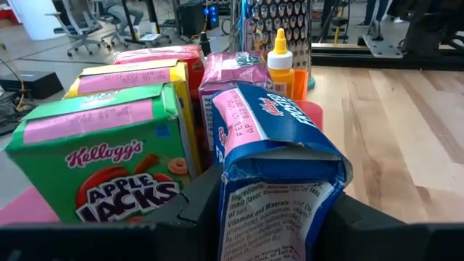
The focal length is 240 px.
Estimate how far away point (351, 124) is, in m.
0.309
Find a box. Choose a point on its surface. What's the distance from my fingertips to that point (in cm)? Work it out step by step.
Where the fingertips would meet: pixel (255, 173), depth ≈ 11.0 cm
Box: pixel (287, 174), depth ≈ 6.6 cm
Ahead = object depth - fingertip depth = 6.6 - 11.0 = -4.4 cm
Right of the fingertips ≈ 0.5 cm
Down from the fingertips ≈ -0.7 cm
Total distance = √(ahead² + right² + down²) = √((-4.4)² + 0.5² + (-0.7)²) = 4.5 cm
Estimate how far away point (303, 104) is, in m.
0.229
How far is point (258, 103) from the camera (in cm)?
9.2
